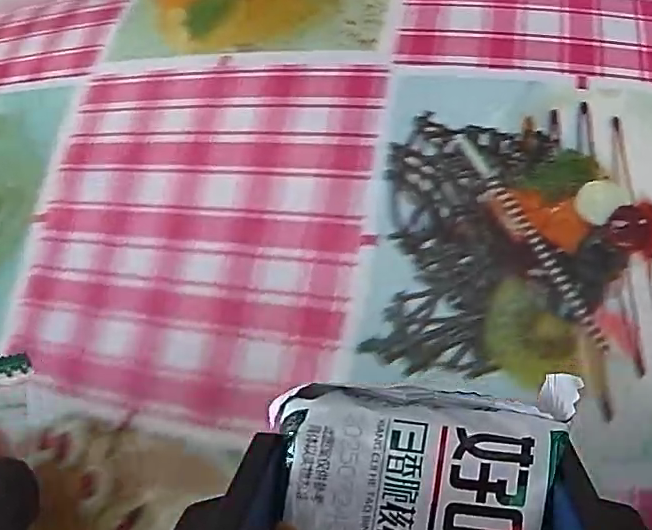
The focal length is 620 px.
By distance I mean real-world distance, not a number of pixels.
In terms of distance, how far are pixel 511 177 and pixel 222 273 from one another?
9.2cm

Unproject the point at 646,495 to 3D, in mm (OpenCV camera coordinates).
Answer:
(80, 59, 133)

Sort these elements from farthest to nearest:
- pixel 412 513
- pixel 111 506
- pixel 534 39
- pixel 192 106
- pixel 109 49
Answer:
pixel 109 49 > pixel 192 106 > pixel 534 39 > pixel 111 506 > pixel 412 513

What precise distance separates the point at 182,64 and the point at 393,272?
11.9 centimetres

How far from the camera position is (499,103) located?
0.184 metres

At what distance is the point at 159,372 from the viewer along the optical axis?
0.595 ft

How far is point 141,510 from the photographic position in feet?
0.537

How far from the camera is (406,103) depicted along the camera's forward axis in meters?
0.192

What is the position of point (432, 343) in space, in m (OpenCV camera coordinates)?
(0.029, 0.021, 0.164)

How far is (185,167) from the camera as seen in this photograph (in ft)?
0.679

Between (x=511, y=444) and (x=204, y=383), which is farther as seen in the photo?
(x=204, y=383)

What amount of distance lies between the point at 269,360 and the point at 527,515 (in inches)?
3.71

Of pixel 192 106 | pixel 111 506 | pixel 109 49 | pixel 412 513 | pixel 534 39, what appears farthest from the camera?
pixel 109 49

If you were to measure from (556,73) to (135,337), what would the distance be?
15.8 cm

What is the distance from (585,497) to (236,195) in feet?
0.468

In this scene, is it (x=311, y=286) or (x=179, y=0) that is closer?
(x=311, y=286)

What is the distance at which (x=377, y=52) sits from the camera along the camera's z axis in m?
0.202

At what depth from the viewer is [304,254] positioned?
0.184 meters

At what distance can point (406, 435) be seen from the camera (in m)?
0.107

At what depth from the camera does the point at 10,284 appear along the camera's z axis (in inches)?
8.37

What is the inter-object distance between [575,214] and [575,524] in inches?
4.05

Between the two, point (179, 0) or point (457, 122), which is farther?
point (179, 0)

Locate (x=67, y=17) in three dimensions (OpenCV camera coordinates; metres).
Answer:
(-0.126, -0.117, 0.259)
